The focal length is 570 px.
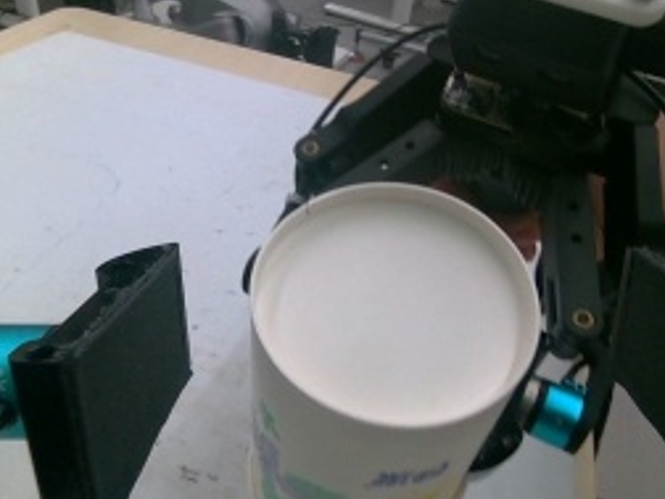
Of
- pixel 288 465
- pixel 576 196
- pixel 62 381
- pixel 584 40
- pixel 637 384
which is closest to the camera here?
pixel 62 381

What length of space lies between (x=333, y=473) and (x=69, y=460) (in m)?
0.05

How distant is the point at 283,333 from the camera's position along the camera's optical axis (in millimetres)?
101

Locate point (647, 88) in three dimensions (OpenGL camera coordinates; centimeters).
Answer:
(9.2, 4.7, -16.5)

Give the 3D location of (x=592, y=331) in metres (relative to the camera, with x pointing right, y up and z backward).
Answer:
(0.065, -0.020, -0.140)

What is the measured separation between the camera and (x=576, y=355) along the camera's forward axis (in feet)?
0.47

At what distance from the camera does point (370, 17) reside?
2.67 meters

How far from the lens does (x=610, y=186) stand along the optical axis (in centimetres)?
17.0

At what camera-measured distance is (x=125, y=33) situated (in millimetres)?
634

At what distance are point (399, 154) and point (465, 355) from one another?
0.09 meters

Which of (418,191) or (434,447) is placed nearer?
(434,447)

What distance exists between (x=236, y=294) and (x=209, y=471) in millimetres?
108

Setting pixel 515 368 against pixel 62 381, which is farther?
pixel 515 368

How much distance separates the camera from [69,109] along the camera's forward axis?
0.46 metres

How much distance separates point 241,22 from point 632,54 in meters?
1.90

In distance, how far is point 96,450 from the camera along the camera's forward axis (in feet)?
0.24

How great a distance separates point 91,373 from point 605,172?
0.508 ft

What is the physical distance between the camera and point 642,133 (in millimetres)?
162

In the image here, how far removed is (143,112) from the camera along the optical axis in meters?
0.47

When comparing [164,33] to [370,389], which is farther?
[164,33]

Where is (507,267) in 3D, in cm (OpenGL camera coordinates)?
(3.4, -0.4, -11.1)

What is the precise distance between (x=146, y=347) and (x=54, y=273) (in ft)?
0.86

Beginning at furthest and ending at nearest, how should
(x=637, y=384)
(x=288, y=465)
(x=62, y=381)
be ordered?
(x=288, y=465) > (x=637, y=384) > (x=62, y=381)
